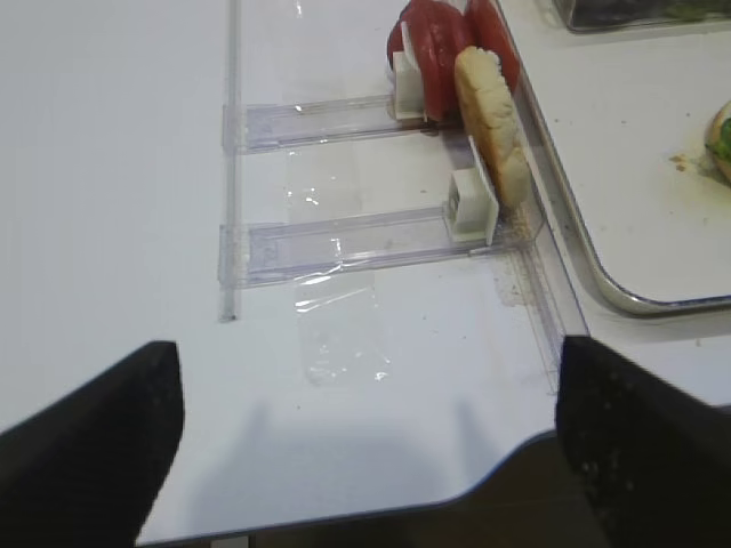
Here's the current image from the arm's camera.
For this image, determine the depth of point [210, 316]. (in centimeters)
Roughly 30.3 cm.
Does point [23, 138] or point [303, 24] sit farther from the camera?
That's point [303, 24].
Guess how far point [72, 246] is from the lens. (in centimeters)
Depth: 33.2 cm.
